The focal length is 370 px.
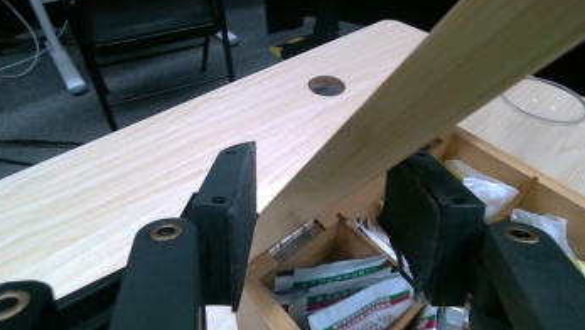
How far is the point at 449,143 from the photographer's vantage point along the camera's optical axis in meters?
0.310

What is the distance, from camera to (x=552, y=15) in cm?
4.8

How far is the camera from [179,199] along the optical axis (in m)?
0.341

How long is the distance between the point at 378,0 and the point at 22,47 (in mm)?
1692

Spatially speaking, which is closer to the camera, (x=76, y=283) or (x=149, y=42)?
(x=76, y=283)

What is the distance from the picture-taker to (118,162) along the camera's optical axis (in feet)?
1.222

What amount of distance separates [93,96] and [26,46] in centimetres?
62.9

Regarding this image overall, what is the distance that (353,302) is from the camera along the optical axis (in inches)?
7.40

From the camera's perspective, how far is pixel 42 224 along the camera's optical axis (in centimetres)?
31.7

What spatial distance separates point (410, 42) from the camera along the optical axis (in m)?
0.577

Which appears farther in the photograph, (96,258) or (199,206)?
(96,258)

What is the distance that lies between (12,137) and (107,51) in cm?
60.9

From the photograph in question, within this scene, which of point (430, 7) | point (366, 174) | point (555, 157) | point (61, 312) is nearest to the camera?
point (61, 312)

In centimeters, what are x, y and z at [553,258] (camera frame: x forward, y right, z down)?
(6.2, 4.4, 1.6)

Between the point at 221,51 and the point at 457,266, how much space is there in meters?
1.806

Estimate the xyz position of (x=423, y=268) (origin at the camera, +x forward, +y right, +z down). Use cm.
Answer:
(8.0, 2.9, 2.3)

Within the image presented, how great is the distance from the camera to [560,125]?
0.290 meters
